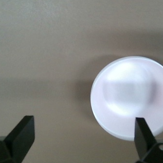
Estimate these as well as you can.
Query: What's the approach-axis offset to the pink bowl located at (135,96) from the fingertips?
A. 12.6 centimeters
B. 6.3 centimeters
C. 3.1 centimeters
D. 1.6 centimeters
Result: A
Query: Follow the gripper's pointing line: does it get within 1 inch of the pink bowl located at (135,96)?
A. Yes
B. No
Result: B
